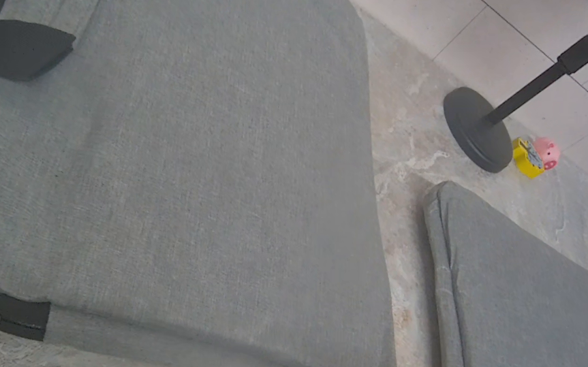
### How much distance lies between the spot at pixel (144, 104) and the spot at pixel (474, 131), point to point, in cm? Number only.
44.1

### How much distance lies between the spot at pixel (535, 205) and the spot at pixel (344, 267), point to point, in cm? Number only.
41.6

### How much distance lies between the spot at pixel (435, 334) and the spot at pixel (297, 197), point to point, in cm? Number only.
18.0

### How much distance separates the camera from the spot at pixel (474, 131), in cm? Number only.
59.7

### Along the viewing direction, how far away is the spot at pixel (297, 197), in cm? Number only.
31.4

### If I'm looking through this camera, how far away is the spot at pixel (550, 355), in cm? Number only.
45.3

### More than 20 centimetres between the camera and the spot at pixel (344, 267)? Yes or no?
Yes.

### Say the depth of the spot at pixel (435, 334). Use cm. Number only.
39.0

